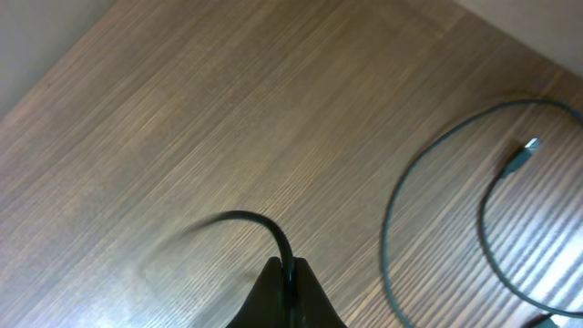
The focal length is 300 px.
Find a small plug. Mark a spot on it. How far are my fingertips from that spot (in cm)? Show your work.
Where the fingertips would meet: pixel (287, 271), depth ≈ 9.5 cm
Small plug: pixel (523, 154), depth ≈ 30.4 cm
Ahead = object depth − fingertip depth = 30.4 − 9.5 = 20.9 cm
Right of the fingertips ≈ 24.5 cm
Down from the fingertips ≈ -4.4 cm
Distance = √(ahead² + right² + down²) = √(20.9² + 24.5² + (-4.4)²) = 32.5 cm
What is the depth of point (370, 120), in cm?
33.9
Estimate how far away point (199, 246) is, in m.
0.339
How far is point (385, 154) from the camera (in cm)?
32.9
